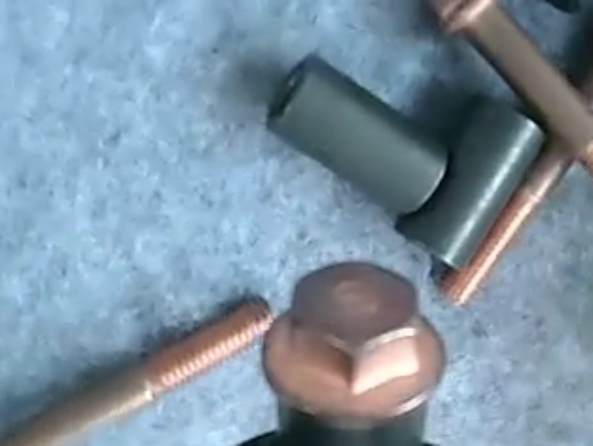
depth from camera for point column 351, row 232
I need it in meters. Close to 0.185 m.
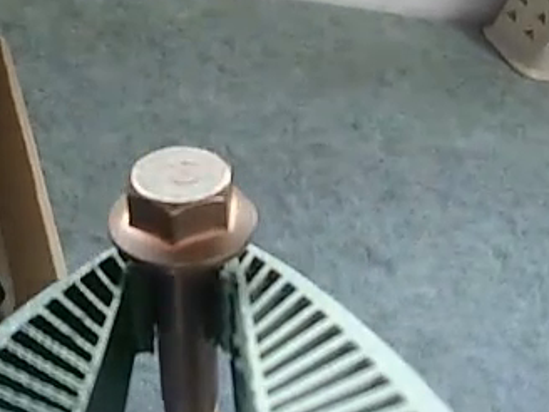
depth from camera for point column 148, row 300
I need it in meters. Close to 0.122 m.
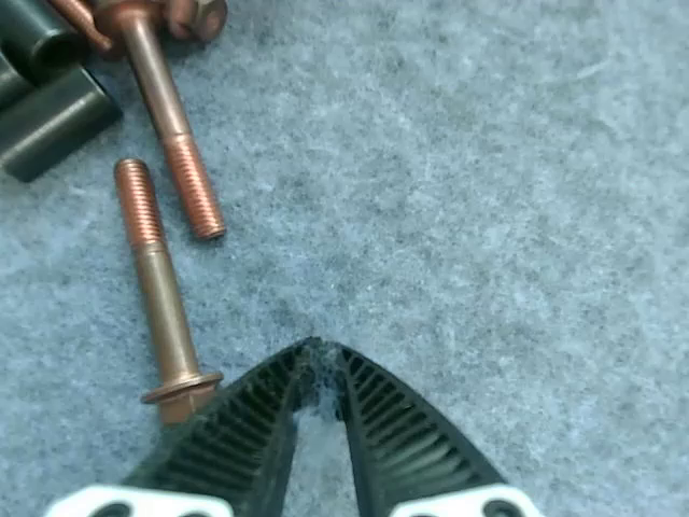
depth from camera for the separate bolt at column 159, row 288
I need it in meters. Close to 0.130 m.
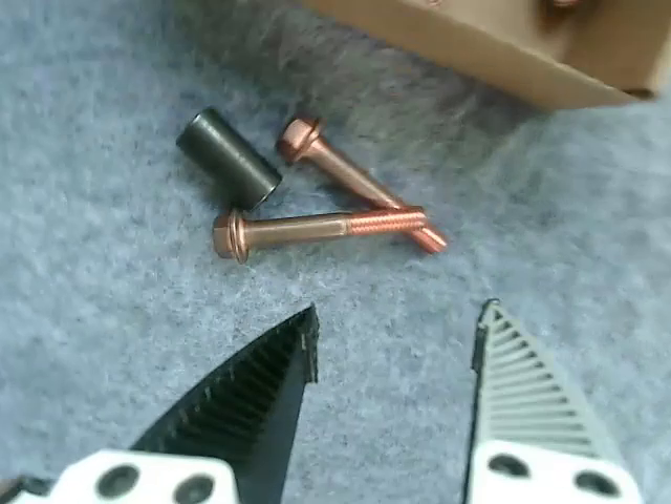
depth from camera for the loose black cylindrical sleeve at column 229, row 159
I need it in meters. Close to 0.155 m.
